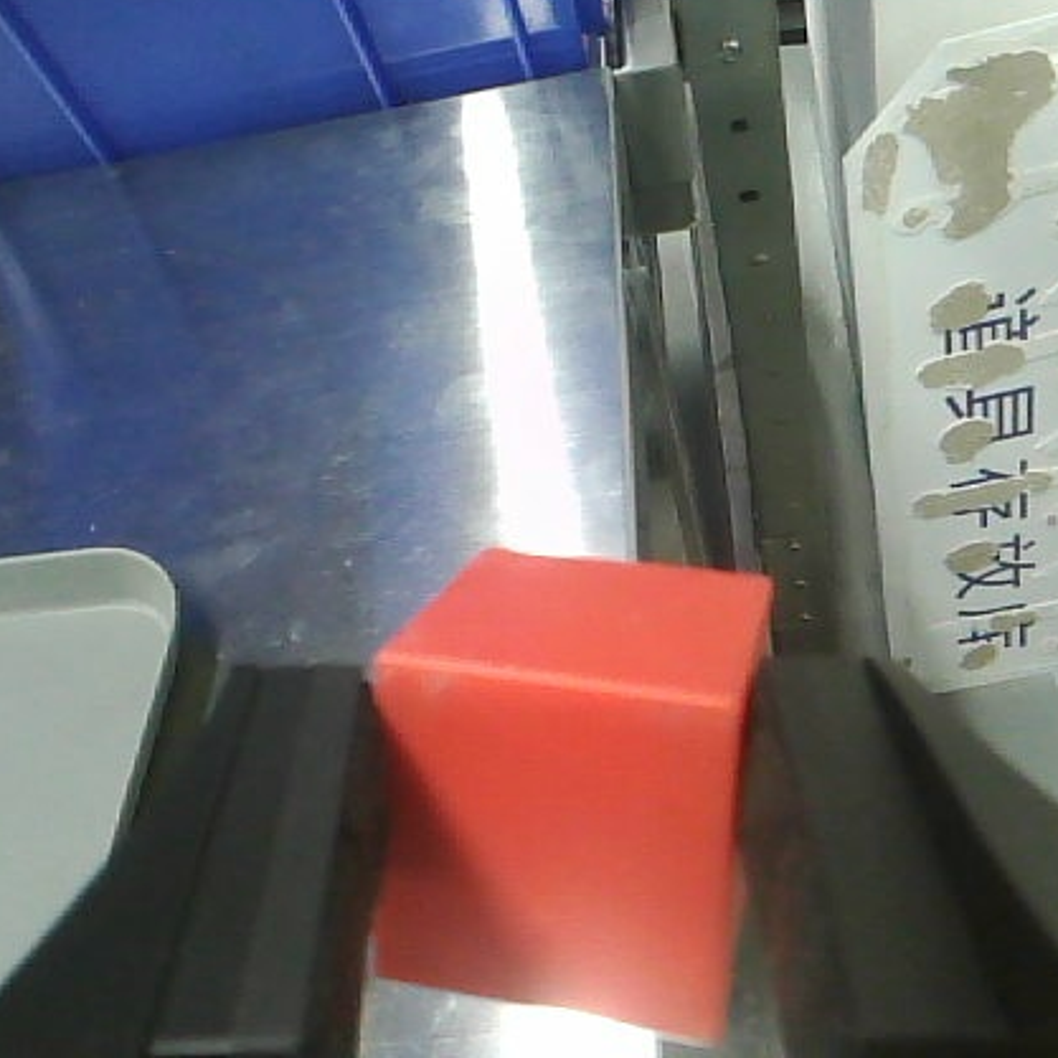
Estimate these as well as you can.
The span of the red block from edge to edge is 31 mm.
